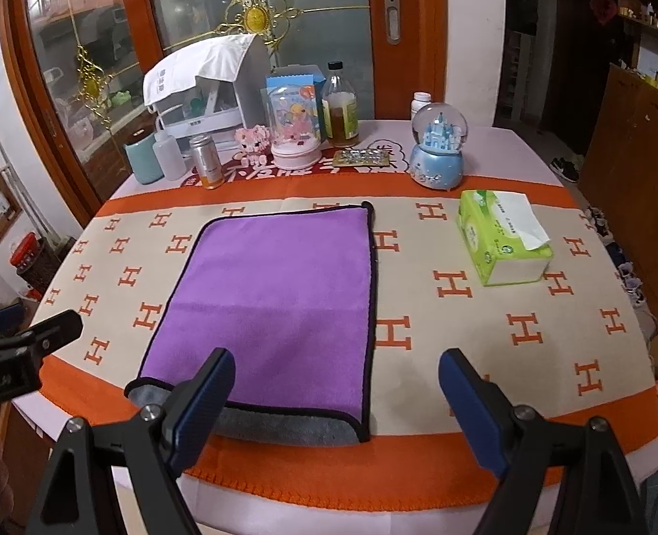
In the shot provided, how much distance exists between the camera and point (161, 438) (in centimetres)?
6.9

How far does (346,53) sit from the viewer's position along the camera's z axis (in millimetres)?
659

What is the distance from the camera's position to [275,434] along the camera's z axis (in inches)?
9.78

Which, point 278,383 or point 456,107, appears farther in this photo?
point 456,107

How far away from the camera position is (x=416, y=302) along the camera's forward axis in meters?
0.352

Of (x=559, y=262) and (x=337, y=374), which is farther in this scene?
(x=559, y=262)

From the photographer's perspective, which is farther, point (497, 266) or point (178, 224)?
point (178, 224)

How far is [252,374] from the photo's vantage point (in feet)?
1.018

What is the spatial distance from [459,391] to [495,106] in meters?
0.866

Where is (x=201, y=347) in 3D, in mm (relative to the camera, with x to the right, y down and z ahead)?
(-161, 100, 337)

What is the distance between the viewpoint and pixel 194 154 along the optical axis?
525 mm

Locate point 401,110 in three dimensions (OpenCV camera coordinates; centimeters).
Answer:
(20.2, -44.1, 72.9)

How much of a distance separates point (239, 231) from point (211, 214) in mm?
101

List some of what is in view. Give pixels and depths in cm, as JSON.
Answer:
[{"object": "green tissue box", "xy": [504, 242], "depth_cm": 32.3}, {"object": "snow globe", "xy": [437, 150], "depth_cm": 45.1}]

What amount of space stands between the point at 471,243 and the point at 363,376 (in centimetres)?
23.5

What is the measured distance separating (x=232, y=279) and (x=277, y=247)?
8.1 cm

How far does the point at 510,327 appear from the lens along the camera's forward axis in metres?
0.311

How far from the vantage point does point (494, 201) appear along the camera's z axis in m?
0.361
